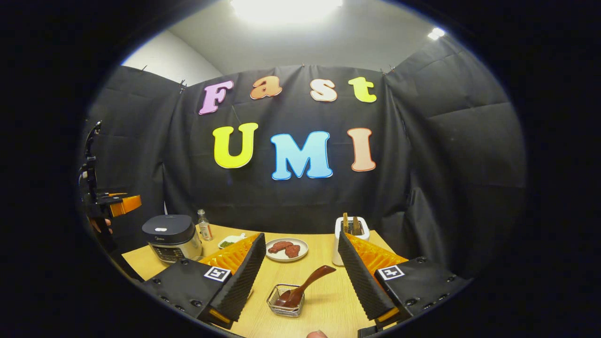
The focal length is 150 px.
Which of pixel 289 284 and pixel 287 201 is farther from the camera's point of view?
pixel 287 201

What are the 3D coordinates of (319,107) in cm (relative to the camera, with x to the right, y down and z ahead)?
(11.8, -49.4, 92.6)

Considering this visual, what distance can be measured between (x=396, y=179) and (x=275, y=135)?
0.861 metres

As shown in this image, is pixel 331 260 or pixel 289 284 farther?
pixel 331 260

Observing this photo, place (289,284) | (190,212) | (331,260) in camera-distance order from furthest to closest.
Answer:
(190,212), (331,260), (289,284)

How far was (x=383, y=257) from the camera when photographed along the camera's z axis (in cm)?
8.1

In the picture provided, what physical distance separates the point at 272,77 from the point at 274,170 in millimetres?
846

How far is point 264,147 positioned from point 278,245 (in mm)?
655

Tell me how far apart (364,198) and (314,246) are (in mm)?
484

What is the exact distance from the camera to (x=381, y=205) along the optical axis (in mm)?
898

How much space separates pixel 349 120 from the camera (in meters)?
0.917

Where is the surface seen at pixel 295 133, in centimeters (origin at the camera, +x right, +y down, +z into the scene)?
(-4.2, -27.4, 91.7)

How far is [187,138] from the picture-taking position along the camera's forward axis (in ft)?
2.922

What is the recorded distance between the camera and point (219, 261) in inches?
2.98

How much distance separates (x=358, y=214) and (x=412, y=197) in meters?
0.395

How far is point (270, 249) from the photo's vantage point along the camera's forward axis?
0.600 meters

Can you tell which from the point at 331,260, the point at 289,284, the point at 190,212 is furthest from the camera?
the point at 190,212

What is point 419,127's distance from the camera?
2.180 feet

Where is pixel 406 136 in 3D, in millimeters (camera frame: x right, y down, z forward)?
(708, -270, 808)

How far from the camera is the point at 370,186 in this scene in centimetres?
90.0

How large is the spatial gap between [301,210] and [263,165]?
396 millimetres

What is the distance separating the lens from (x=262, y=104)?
3.047 feet
